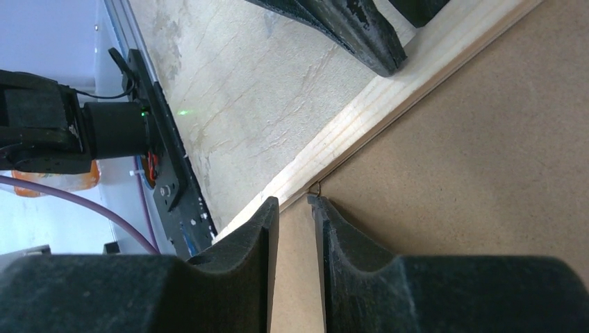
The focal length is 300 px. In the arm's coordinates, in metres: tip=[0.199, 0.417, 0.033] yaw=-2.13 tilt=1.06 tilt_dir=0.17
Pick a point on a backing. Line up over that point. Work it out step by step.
Backing: at (472, 152)
Where the gripper would land: (312, 198)
Offset right in the image ≈ 0.074 m
Offset up in the image ≈ 0.031 m
Image right, in the arm's axes = (cos(yaw), sin(yaw)) = (cos(-2.13), sin(-2.13)) = (-0.531, -0.848)
Image up, in the arm's axes = (-sin(yaw), cos(yaw)) = (0.848, -0.531)
Move = offset right · image right + offset up · image up = 0.074 · (-0.531, -0.848) + 0.031 · (0.848, -0.531) = (-0.013, -0.079) m
Goal = tip + move = (0.199, 0.417) + (-0.013, -0.079) = (0.186, 0.338) m
Distance to move = √((-0.013)² + (-0.079)²) = 0.080 m
Already lined up (within 0.02 m)? 0.080 ≥ 0.02, so no
